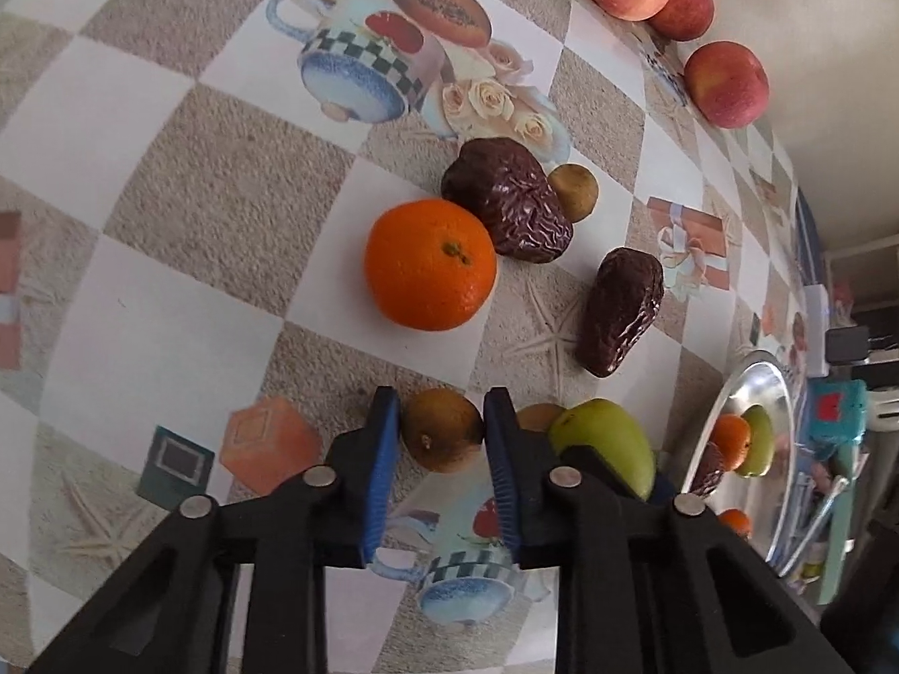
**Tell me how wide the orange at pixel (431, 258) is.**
roughly 3.7 centimeters

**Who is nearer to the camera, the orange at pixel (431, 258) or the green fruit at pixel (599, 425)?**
The orange.

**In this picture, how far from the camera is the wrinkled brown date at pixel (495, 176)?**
The camera is 12.2 centimeters from the wrinkled brown date at pixel (495, 176).

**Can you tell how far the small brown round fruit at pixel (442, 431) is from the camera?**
11.3 centimeters or so.

